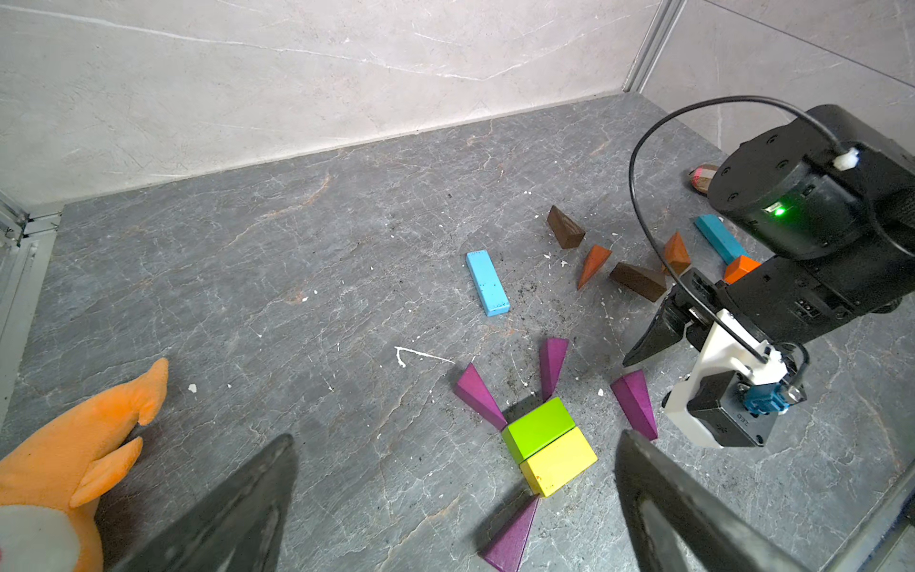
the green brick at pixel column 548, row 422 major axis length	0.065 metres
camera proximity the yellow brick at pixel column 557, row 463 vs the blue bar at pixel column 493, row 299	the yellow brick
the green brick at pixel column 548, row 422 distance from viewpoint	0.298 metres
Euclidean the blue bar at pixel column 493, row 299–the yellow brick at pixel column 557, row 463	0.173 metres
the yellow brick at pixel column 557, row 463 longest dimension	0.064 metres
